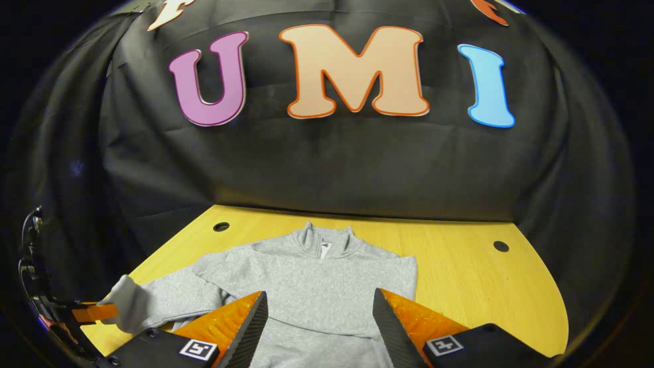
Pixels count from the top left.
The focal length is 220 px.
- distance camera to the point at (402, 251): 0.457 m.
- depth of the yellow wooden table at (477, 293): 0.297 m.
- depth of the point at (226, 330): 0.075 m.
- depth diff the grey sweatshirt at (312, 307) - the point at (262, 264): -0.116 m.
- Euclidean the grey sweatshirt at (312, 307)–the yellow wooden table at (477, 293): 0.339 m.
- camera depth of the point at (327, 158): 0.558 m.
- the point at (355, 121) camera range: 0.512 m.
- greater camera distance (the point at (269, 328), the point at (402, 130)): The point at (402, 130).
